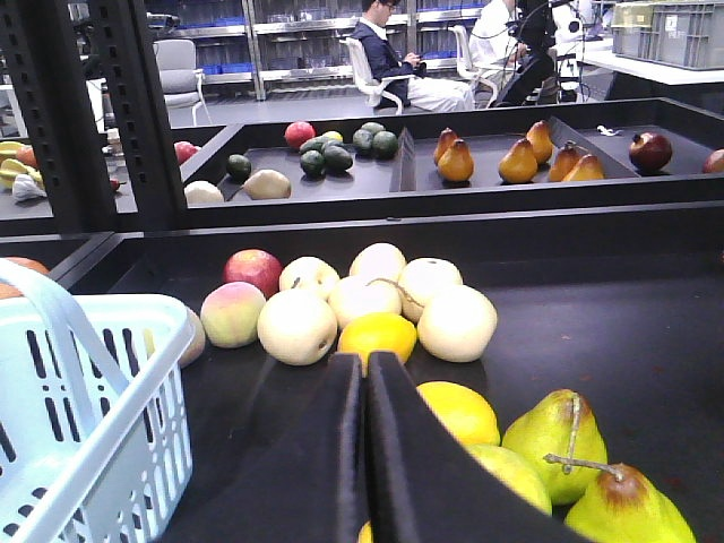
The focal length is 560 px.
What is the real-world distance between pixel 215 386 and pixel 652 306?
516 millimetres

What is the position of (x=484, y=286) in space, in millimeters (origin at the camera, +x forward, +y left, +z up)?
(755, -168, -44)

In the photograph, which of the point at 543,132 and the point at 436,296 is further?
the point at 543,132

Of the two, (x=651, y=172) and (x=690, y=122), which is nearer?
(x=651, y=172)

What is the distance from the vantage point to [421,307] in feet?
2.08

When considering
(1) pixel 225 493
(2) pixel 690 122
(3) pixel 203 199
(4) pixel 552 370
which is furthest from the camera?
(2) pixel 690 122

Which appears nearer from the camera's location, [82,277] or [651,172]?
[82,277]

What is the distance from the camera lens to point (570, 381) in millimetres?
556

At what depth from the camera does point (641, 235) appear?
0.80m

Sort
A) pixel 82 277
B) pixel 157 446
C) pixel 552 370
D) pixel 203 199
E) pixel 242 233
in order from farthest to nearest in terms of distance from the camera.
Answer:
pixel 203 199
pixel 242 233
pixel 82 277
pixel 552 370
pixel 157 446

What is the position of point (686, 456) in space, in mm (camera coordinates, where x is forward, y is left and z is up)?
(459, -265, -165)

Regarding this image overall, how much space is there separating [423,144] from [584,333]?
942mm

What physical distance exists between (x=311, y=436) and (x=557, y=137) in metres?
1.44

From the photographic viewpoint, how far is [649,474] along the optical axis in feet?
1.46

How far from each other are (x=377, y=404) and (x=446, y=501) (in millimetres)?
29

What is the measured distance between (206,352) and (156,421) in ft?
0.87

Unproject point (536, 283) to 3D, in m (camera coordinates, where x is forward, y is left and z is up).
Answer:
(0.753, -0.237, -0.039)

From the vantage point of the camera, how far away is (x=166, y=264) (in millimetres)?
836

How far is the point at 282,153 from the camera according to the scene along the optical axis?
1502mm

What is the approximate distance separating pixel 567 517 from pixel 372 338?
0.24m

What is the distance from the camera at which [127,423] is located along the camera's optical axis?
0.33 metres

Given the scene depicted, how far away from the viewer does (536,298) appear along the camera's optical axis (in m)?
0.71

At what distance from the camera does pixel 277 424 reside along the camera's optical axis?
530 millimetres
